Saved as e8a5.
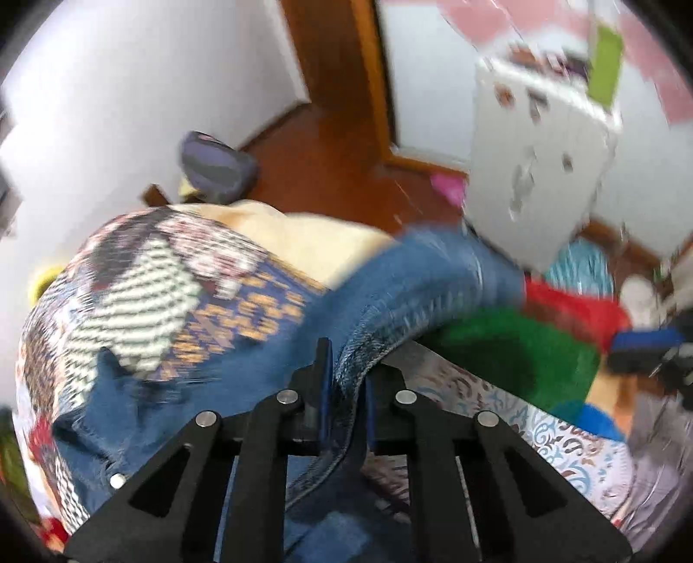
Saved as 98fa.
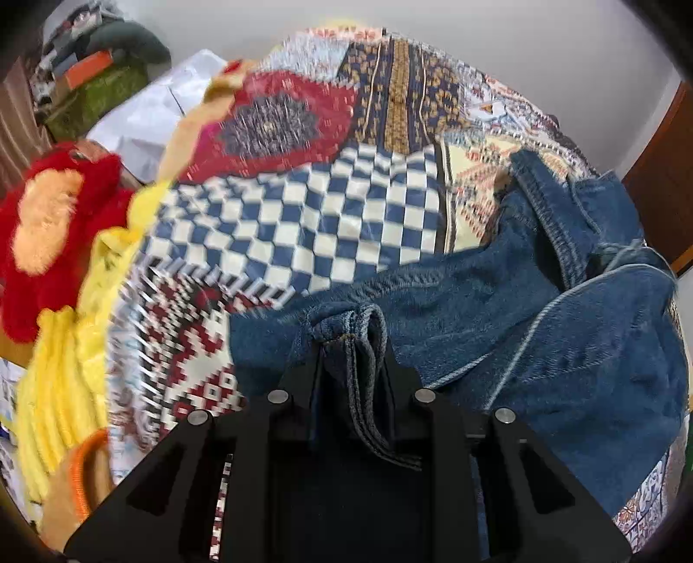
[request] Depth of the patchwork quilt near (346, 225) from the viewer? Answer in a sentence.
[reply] The z-distance from the camera to the patchwork quilt near (346, 225) is 18 centimetres.
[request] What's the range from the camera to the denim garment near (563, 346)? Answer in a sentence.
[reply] The z-distance from the camera to the denim garment near (563, 346) is 10 centimetres.
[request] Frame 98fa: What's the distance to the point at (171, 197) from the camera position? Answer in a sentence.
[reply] The depth of the point at (171, 197) is 18 centimetres.
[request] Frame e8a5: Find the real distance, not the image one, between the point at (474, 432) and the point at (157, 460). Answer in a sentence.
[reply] The segment joining the point at (474, 432) and the point at (157, 460) has a length of 9 centimetres.
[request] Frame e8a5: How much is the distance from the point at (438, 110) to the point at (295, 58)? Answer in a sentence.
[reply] The distance separating the point at (438, 110) and the point at (295, 58) is roughly 135 centimetres.
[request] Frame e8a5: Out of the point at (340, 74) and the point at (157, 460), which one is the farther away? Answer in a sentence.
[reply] For the point at (340, 74) versus the point at (157, 460), the deeper object is the point at (340, 74).
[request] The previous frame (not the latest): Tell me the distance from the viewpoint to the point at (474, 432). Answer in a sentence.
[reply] Relative to the camera, the point at (474, 432) sits at a depth of 6 centimetres.
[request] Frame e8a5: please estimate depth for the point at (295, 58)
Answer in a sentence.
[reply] From where the picture was taken, the point at (295, 58) is about 142 centimetres away.
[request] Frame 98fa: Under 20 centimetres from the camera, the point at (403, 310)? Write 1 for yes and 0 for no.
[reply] 1
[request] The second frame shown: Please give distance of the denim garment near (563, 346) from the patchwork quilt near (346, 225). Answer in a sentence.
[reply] In the real scene, the denim garment near (563, 346) and the patchwork quilt near (346, 225) are separated by 15 centimetres, point to point.
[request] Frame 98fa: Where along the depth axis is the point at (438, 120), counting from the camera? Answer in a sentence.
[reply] The distance from the camera to the point at (438, 120) is 28 centimetres.
